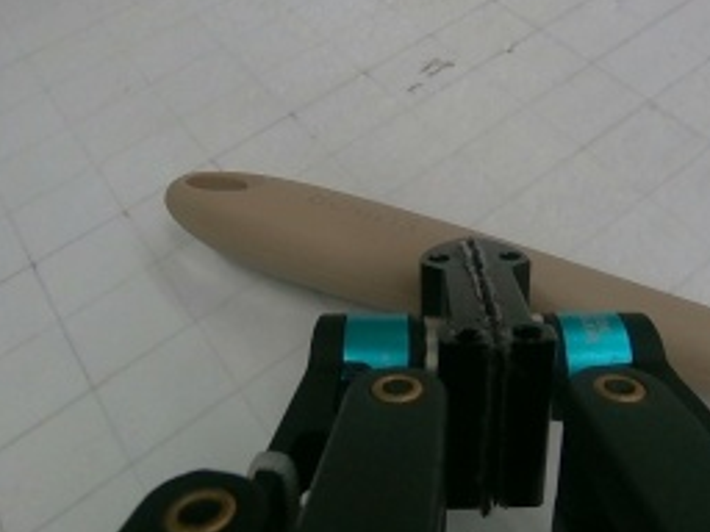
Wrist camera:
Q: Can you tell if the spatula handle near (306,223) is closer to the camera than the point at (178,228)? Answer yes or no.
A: Yes
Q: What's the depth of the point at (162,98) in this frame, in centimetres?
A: 17 cm
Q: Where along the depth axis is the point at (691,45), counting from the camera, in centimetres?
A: 15 cm
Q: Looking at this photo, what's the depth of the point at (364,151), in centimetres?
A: 15 cm
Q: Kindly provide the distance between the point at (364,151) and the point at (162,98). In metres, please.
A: 0.06 m
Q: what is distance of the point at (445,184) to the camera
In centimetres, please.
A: 14 cm
